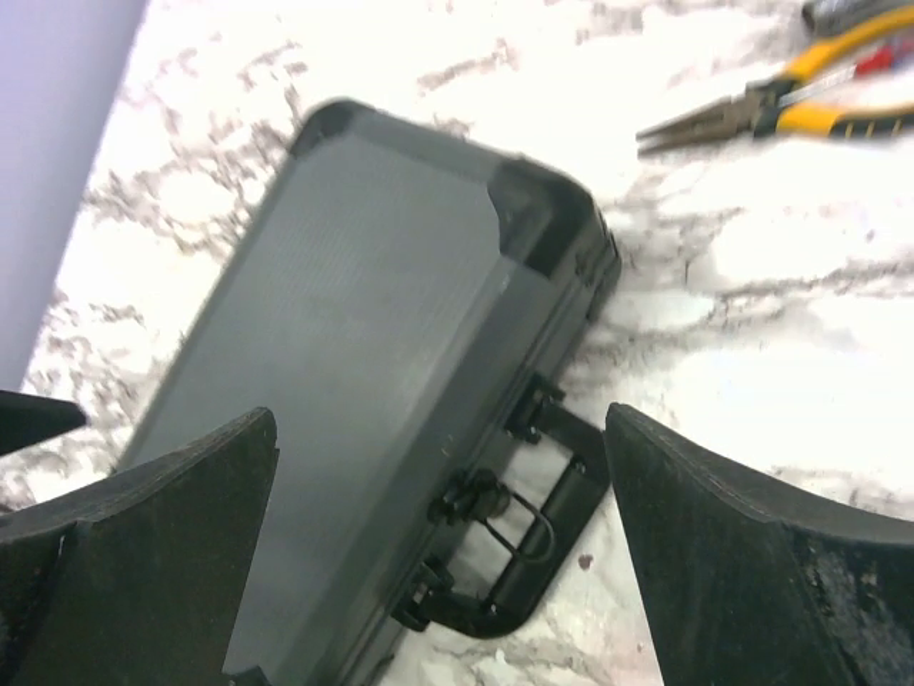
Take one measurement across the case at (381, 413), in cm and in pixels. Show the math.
True size ≈ 27.0 cm
Edges: (199, 315), (586, 524)
Size in the image = √((586 − 199)² + (524 − 315)²) = 440 px
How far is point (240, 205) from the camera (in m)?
0.52
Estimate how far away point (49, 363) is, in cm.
61.0
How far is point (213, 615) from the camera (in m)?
0.11
